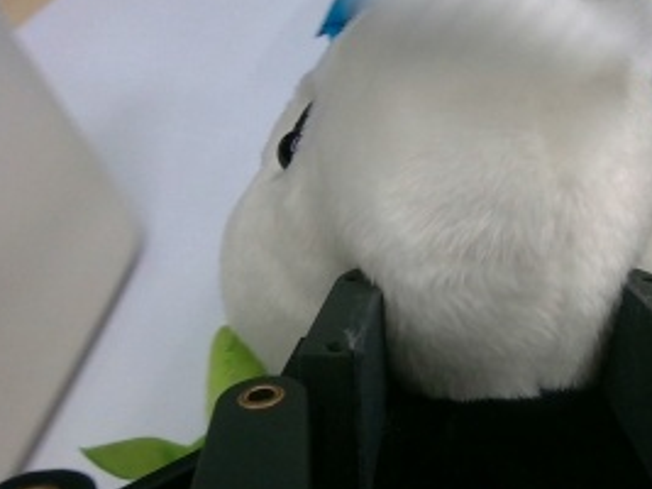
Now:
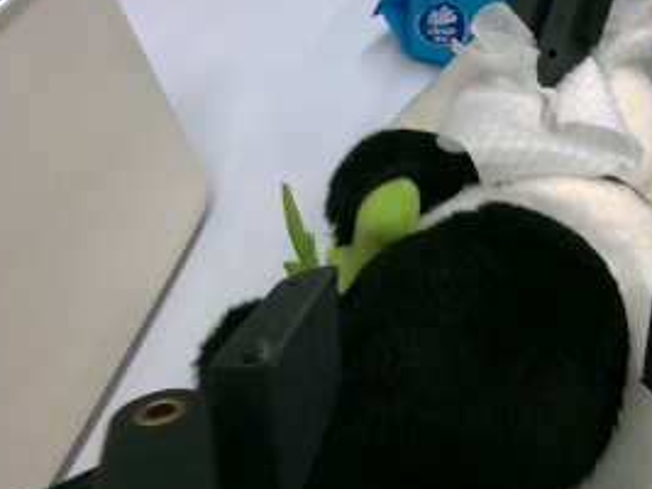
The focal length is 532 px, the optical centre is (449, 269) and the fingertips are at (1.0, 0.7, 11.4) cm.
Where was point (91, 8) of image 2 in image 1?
out of view
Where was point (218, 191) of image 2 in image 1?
[150, 233]
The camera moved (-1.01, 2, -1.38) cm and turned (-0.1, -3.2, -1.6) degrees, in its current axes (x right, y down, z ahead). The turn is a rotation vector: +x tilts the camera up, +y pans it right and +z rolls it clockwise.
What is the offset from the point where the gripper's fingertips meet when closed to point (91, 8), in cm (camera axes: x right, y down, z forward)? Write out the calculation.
Same point in image 1: out of view, so can't triangulate
Depth by eye ≈ 19.5 cm
Right of the camera ≈ -13.3 cm
Down from the camera ≈ -9.7 cm
Offset = (right, down, depth) - fingertips = (-13.3, -9.7, 19.5) - (1.0, 0.7, 11.4) = (-14.3, -10.4, 8.1) cm
If I closed now, would that point be between the fingertips? no
